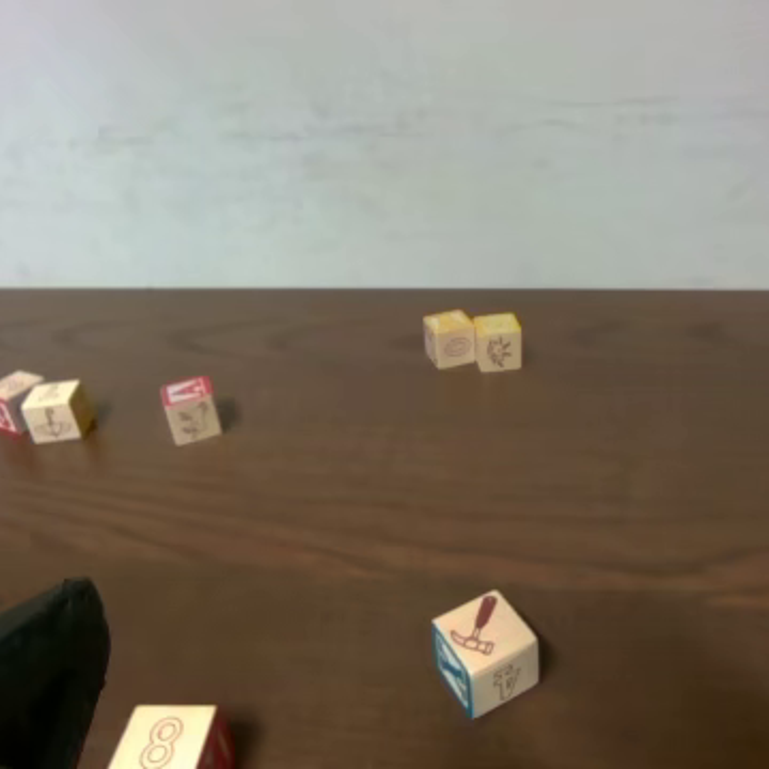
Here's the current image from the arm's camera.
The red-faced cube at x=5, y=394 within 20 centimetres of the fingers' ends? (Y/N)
N
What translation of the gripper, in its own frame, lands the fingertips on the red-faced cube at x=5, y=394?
27.7 centimetres left, 11.9 centimetres down, 32.4 centimetres forward
